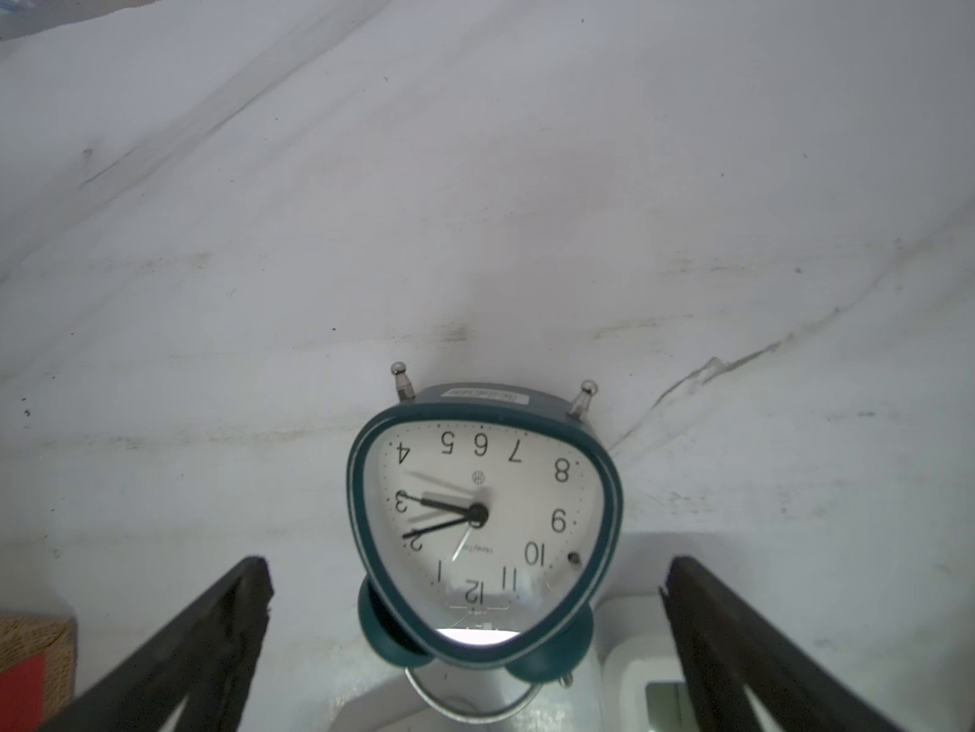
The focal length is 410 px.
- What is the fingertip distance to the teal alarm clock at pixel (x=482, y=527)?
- Measured at the fingertips, my distance to the teal alarm clock at pixel (x=482, y=527) is 3.7 cm.
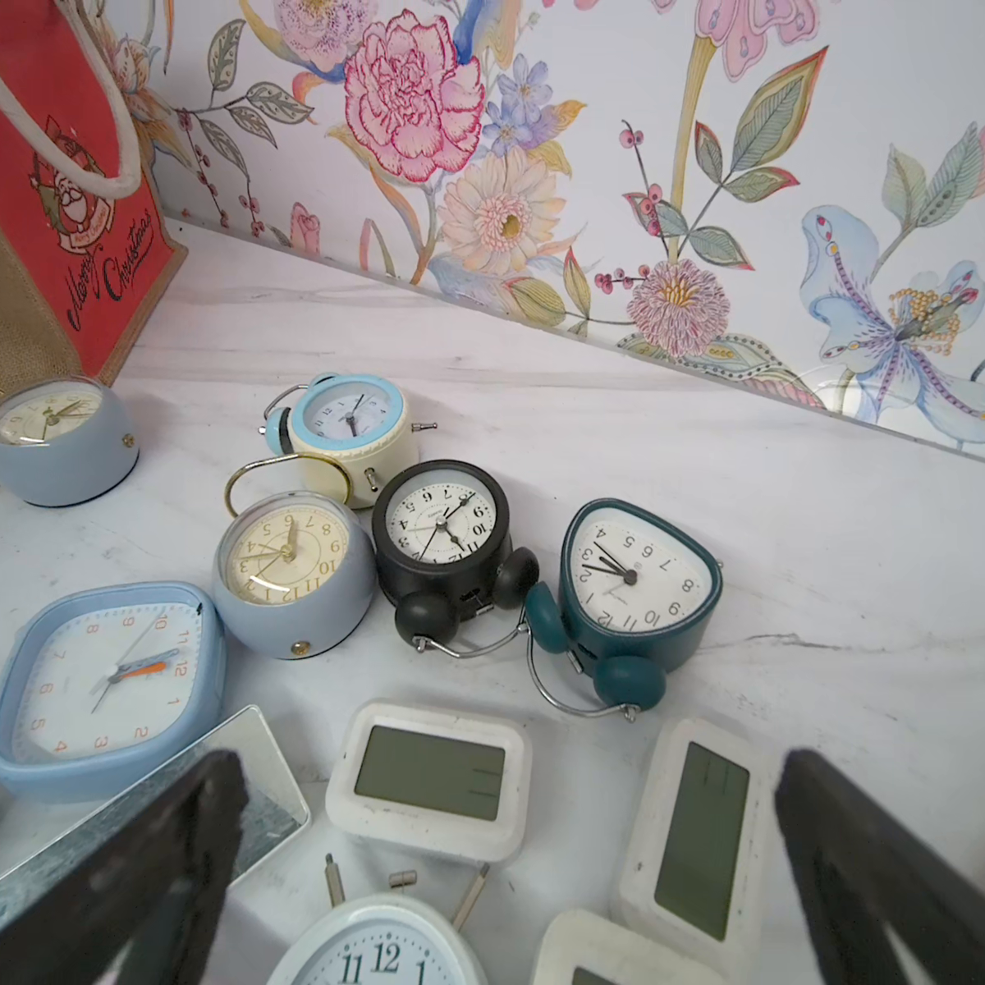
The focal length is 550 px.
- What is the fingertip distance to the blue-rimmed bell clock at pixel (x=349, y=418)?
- Measured at the fingertips, my distance to the blue-rimmed bell clock at pixel (x=349, y=418) is 31.3 cm.
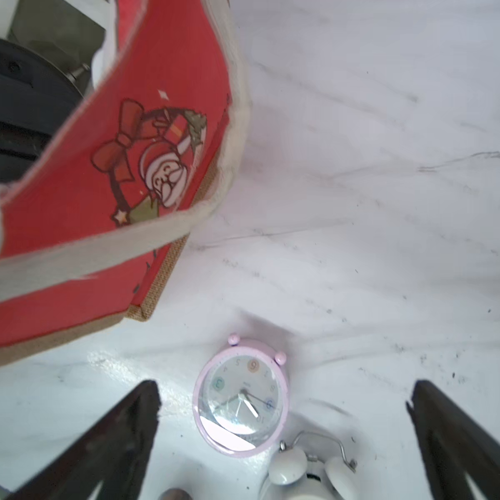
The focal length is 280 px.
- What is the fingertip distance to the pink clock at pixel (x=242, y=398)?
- Measured at the fingertips, my distance to the pink clock at pixel (x=242, y=398) is 18.2 cm.
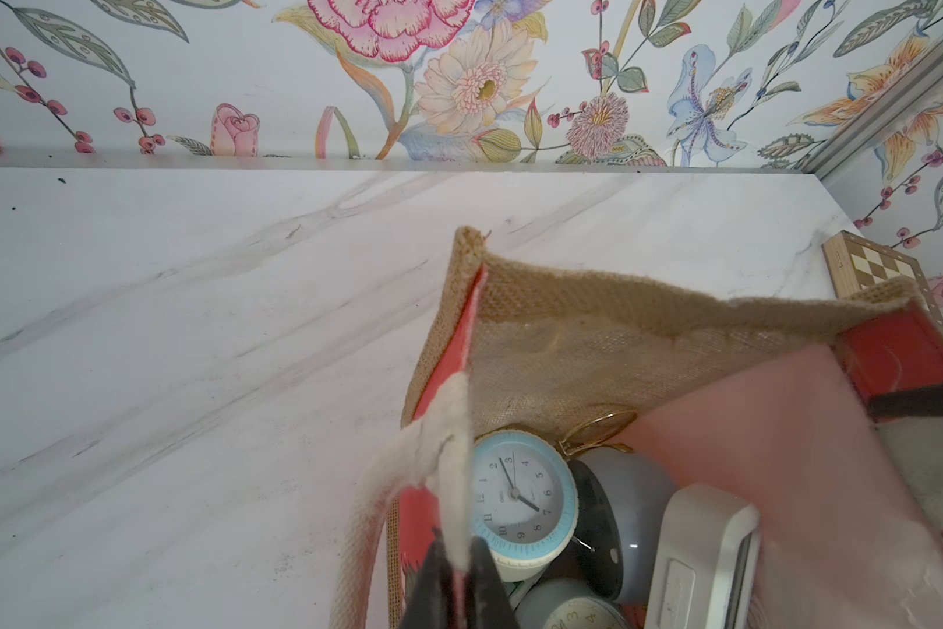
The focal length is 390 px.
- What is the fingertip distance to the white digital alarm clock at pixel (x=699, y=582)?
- Measured at the fingertips, my distance to the white digital alarm clock at pixel (x=699, y=582) is 13.7 cm.
